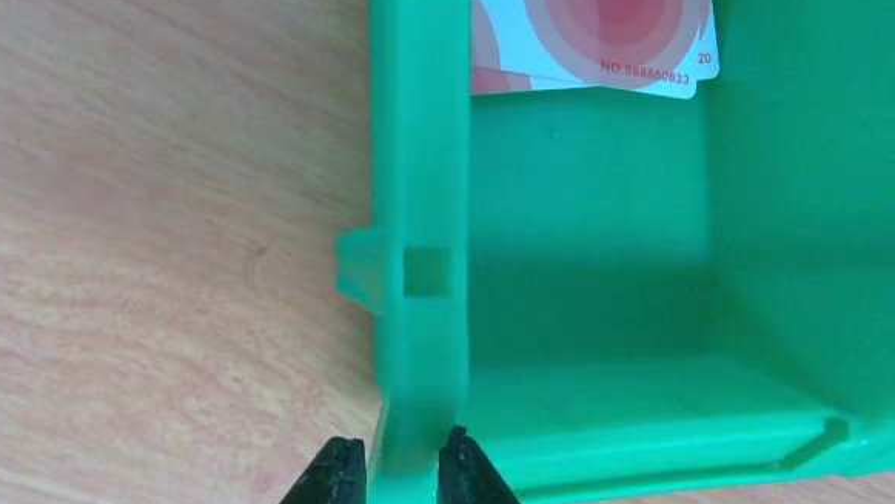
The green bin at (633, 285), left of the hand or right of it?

Right.

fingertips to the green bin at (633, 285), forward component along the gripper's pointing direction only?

3.2 inches.

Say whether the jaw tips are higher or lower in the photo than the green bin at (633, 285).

Lower.

